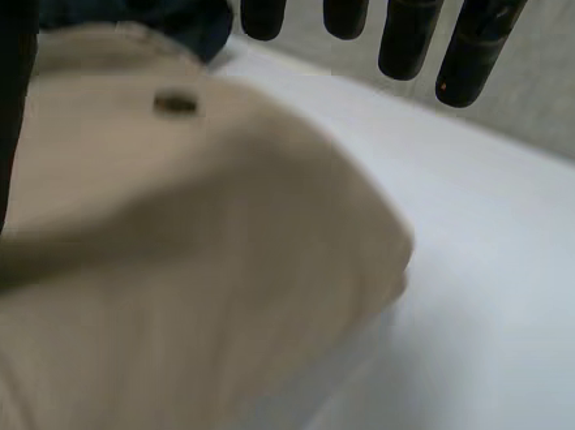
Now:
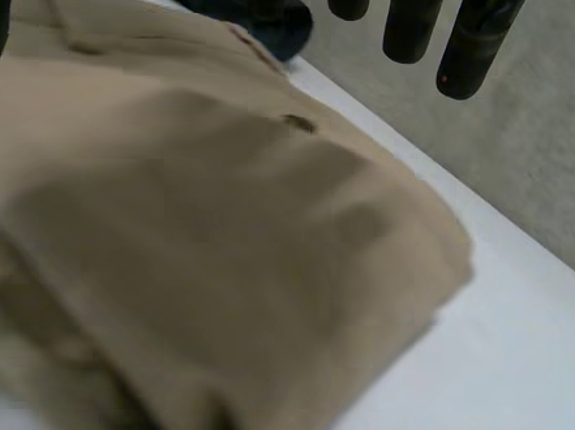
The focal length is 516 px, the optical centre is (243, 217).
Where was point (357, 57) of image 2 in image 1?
[297, 20]
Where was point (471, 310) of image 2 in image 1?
[451, 296]
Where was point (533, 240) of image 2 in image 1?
[542, 154]
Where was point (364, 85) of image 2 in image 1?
[313, 46]
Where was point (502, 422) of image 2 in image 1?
out of view
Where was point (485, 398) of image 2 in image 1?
[469, 422]
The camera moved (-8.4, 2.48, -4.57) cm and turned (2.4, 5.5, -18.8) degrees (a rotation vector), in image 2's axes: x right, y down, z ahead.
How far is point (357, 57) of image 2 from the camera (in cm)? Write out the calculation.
Match in image 1: (297, 20)
Lens distortion: small
Without the rotation = (297, 20) rotated by (-2.4, -5.5, 18.8) degrees = (303, 65)
Parallax in x = 303 - 357 = -54 px
Pixels from centre = 303 - 243 = 60 px
Depth = (focal length * move right - pixels from centre * move ahead) / parallax = (516 * (-8.4) - 60 * (-4.57)) / (-54) = (-4334.4 - (-274.2)) / (-54) = -4060.2 / (-54) = 75.2 cm
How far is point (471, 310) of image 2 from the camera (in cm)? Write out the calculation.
Match in image 1: (451, 296)
Lens distortion: small
Without the rotation = (451, 296) rotated by (-2.4, -5.5, 18.8) degrees = (359, 369)
Parallax in x = 359 - 471 = -112 px
Pixels from centre = 359 - 243 = 116 px
Depth = (focal length * move right - pixels from centre * move ahead) / parallax = (516 * (-8.4) - 116 * (-4.57)) / (-112) = (-4334.4 - (-530.12)) / (-112) = -3804.28 / (-112) = 34.0 cm
